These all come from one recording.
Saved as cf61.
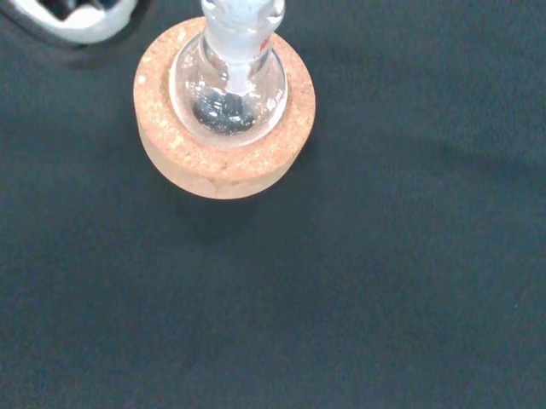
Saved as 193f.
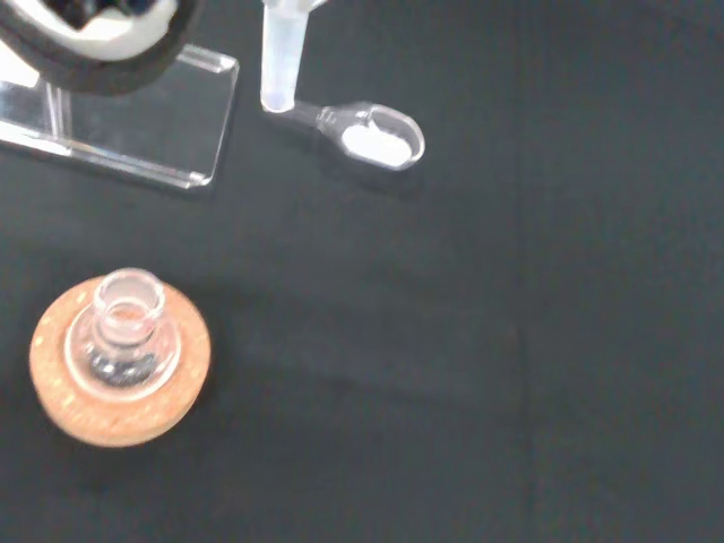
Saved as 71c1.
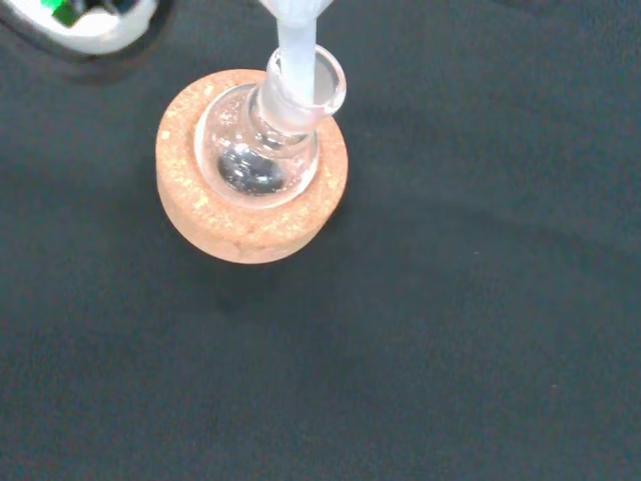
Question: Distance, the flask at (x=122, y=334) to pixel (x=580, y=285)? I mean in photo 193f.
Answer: 31.1cm

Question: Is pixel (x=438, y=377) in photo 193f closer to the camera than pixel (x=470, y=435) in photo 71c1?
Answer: No

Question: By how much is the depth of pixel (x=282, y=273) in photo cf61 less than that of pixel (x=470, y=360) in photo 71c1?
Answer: 4.0cm

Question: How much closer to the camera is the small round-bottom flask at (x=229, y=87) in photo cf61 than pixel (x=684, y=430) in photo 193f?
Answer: 24.9cm

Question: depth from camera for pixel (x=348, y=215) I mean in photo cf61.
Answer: 25.2cm

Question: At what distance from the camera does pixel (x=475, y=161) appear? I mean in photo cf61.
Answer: 27.4cm

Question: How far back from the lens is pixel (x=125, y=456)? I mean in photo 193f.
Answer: 33.3cm

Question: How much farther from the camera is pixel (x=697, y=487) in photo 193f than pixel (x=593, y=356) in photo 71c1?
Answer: 14.5cm

